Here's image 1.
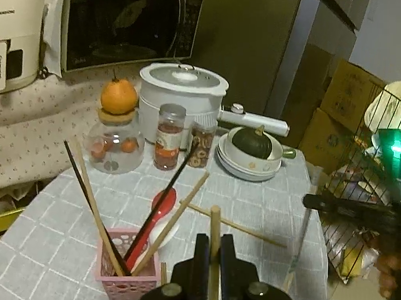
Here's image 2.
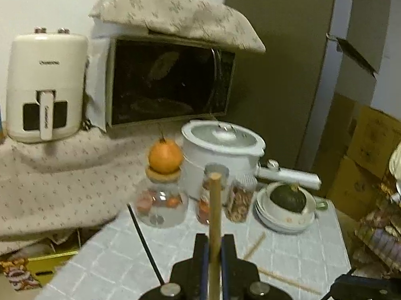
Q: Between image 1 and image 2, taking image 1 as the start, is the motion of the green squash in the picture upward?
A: no
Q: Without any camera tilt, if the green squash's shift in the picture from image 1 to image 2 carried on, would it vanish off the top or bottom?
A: bottom
